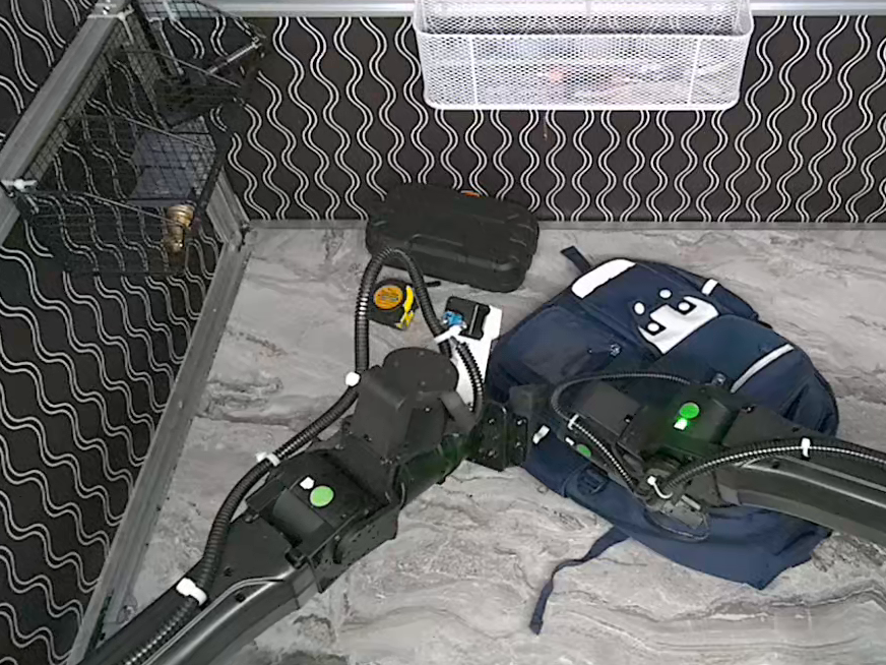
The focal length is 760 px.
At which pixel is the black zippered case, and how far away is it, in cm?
(488, 240), 112.6 cm
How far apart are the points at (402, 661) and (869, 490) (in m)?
0.562
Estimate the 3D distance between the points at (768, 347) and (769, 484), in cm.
40.6
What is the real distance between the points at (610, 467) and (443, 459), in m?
0.142
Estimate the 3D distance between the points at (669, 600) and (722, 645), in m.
0.073
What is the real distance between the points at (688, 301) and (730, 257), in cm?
21.9
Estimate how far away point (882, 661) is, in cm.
82.4
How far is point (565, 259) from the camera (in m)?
1.188
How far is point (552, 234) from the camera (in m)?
1.219
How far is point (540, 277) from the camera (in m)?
1.155
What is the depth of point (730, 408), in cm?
58.2
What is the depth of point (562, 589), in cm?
86.8
